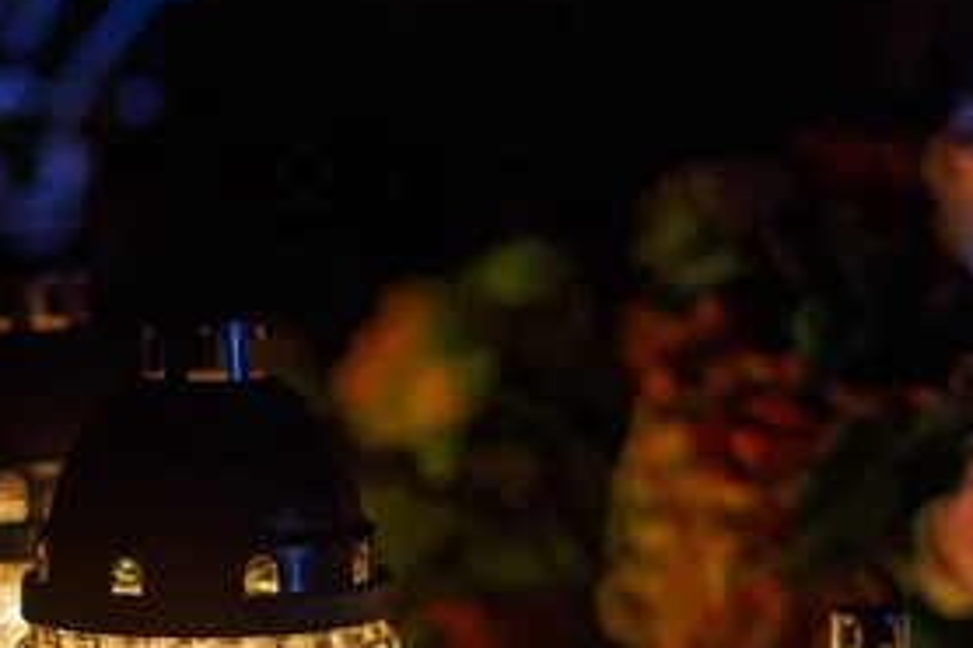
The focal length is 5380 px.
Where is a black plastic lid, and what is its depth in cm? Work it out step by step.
Pixel: (204, 506)
Edge pixels: (54, 513), (358, 502)
Size in the image = √((358 - 54)² + (513 - 502)²) = 304 px
Physical size ≈ 7.7 cm
Distance = focal length × physical size / size in the image = 5380 × 7.7 / 304 = 136.3 cm
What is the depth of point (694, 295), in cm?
181.5
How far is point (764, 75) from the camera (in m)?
2.17
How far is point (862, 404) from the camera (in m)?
1.71
